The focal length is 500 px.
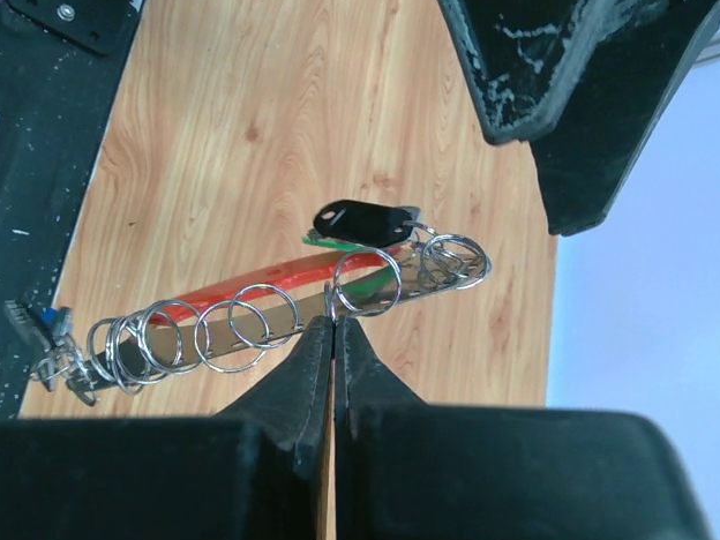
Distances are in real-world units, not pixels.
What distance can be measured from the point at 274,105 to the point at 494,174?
1.239ft

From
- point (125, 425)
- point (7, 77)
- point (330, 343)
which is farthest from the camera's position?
point (7, 77)

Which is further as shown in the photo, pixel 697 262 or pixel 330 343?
pixel 697 262

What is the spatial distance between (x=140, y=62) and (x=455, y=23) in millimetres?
343

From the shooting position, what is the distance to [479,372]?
66.5 cm

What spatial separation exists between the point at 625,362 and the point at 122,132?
0.73m

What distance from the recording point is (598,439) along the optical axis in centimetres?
3.4

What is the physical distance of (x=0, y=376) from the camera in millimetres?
295

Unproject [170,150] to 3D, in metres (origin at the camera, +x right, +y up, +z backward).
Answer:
(-0.150, 0.094, -0.382)

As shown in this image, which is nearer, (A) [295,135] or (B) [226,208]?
(B) [226,208]

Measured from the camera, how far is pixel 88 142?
1.112 feet

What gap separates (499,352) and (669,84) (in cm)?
59.0

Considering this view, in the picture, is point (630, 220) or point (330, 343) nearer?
point (330, 343)

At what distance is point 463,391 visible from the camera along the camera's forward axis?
63.5 centimetres

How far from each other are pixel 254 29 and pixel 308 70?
0.216ft

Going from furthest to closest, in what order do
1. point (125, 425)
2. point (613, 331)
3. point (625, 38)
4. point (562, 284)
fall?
point (562, 284) > point (613, 331) > point (625, 38) > point (125, 425)

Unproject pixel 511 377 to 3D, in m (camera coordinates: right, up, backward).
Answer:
(0.216, -0.154, -0.719)

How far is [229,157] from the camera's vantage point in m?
0.42

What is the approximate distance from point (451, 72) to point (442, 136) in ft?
0.30

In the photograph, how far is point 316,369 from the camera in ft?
0.32

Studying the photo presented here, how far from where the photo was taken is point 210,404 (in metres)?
0.40

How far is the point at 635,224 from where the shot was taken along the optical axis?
793mm

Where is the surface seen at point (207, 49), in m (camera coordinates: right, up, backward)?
(-0.130, 0.187, -0.410)
